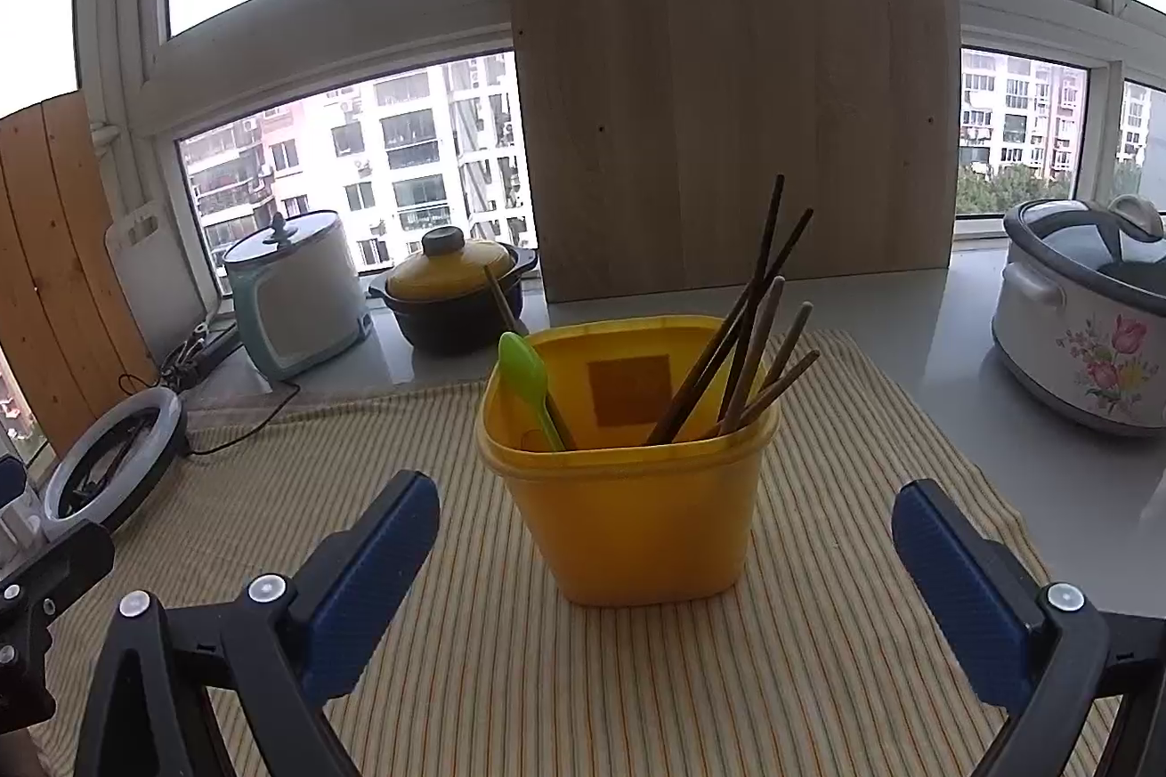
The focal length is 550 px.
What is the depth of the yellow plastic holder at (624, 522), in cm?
24.4
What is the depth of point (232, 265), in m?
0.465
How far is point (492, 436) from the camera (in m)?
0.248
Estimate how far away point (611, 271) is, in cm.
66.0
